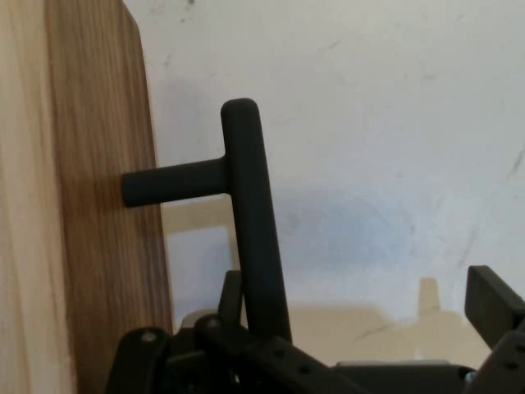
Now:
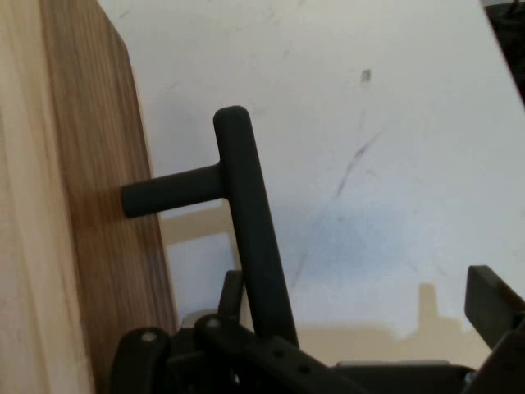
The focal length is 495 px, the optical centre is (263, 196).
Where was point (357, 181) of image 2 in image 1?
out of view
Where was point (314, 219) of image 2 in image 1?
[487, 194]
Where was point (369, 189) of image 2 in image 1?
out of view
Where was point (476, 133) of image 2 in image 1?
out of view
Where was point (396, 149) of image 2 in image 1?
out of view
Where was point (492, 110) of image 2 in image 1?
out of view
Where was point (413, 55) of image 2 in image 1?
out of view
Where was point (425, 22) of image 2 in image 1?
out of view
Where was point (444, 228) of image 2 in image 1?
out of view
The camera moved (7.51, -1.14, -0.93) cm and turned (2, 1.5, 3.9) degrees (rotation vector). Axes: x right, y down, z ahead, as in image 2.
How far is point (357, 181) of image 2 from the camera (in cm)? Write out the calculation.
Same point in image 1: out of view, so can't triangulate
Depth: about 25.6 cm
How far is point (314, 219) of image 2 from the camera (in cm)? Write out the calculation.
Same point in image 1: (487, 194)
Lens distortion: small
Without the rotation = (487, 194) rotated by (-2, -1.5, -3.9) degrees = (472, 197)
Disparity in x = 472 - 314 = 158 px
Pixels from centre = 472 - 263 = 209 px
Depth = (focal length * move right - pixels from centre * move ahead) / disparity = (495 * 7.51 - 209 * (-0.93)) / 158 = (3717.45 - (-194.37)) / 158 = 3911.82 / 158 = 24.8 cm
